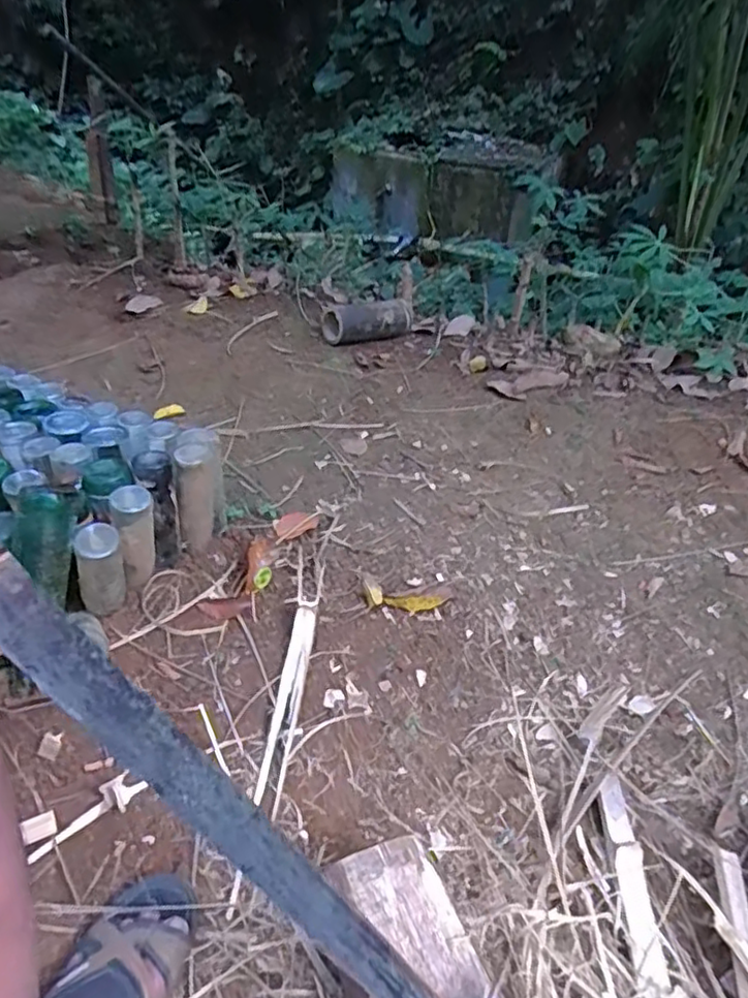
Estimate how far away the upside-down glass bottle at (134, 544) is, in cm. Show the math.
Opposite edges: (130, 484), (134, 589)
True size ≈ 15.7 cm
Apparent size = √((134 − 130)² + (589 − 484)²) = 105 px
Focal length ≈ 660 px
Distance = focal length × true size ÷ apparent size = 660 × 15.7 ÷ 105 = 98.7 cm
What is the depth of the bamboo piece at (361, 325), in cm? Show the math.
Opposite edges: (320, 327), (412, 316)
True size ≈ 27.1 cm
Apparent size = √((412 − 320)² + (327 − 316)²) = 93 px
Distance = focal length × true size ÷ apparent size = 660 × 27.1 ÷ 93 = 192.3 cm
